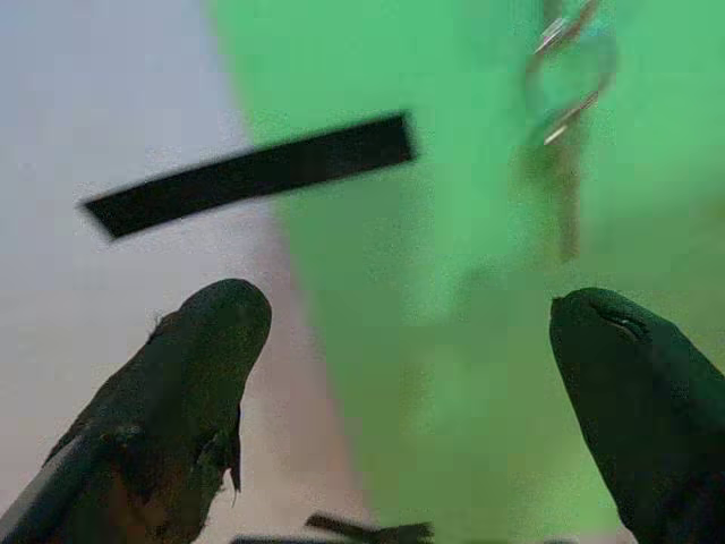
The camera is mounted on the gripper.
the surface at column 682, row 374-to-surface at column 450, row 370 depth gap	0.131 m
the surface at column 639, row 380 compared to the surface at column 342, row 93, nearer	The surface at column 639, row 380
the surface at column 393, row 154 distance from lens	0.148 m
camera-nearest of the surface at column 576, row 186 and the surface at column 424, row 54	The surface at column 424, row 54
